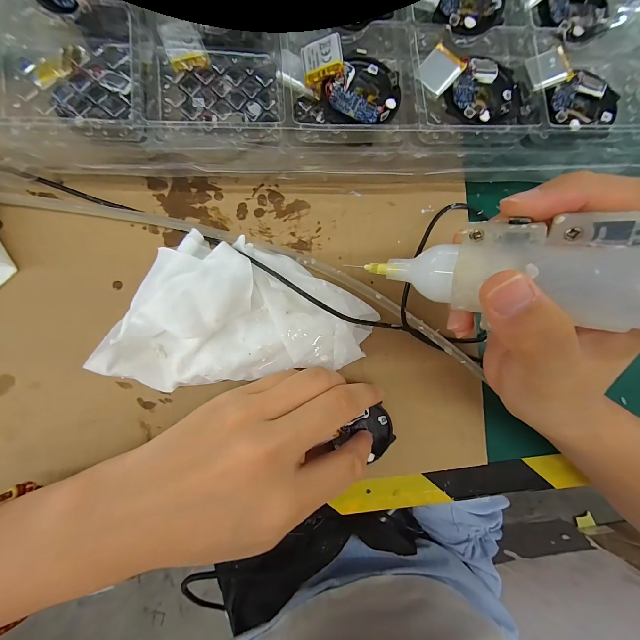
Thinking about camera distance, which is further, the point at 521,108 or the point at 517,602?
the point at 517,602

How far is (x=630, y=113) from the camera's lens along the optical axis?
0.175 meters

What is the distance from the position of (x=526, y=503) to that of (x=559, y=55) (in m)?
1.297

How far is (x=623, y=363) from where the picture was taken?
116mm

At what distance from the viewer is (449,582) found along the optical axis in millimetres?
285

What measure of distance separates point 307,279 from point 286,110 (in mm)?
92

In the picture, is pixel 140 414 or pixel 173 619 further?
pixel 173 619

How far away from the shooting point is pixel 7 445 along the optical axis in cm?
16.3

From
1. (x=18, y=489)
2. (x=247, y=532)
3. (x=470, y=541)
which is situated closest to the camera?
(x=247, y=532)

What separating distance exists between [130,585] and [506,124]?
131.5cm

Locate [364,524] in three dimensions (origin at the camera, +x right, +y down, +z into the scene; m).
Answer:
(0.045, 0.208, 0.284)

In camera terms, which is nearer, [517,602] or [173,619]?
[517,602]

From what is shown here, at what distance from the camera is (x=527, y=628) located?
65.6 centimetres

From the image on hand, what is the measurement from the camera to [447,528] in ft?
1.082

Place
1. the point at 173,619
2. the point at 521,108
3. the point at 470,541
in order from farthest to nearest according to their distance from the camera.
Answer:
1. the point at 173,619
2. the point at 470,541
3. the point at 521,108

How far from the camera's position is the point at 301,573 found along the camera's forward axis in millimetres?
271

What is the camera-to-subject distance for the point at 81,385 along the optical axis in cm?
16.7

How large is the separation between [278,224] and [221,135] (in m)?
0.056

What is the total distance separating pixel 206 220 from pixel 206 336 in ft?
0.254

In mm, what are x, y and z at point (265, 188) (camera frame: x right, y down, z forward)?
(-36, -87, 185)

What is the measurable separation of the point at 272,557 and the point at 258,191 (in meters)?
0.330

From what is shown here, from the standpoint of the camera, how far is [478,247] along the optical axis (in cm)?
10.6

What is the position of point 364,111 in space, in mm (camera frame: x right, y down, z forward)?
(24, -112, 150)
